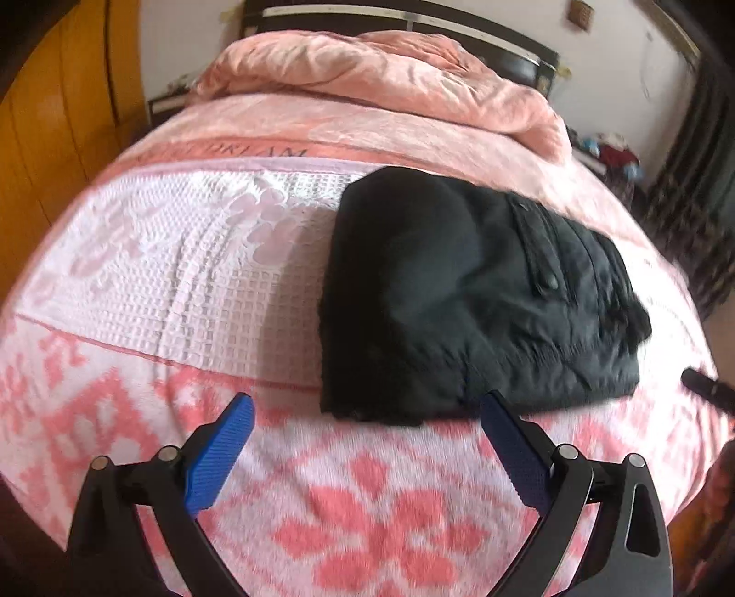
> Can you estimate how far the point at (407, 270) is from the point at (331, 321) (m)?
0.058 metres
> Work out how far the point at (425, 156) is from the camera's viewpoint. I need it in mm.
471 millimetres
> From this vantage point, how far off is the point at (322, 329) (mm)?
175 millimetres
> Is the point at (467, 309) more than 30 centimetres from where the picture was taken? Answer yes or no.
No
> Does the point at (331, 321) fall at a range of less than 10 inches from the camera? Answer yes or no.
Yes
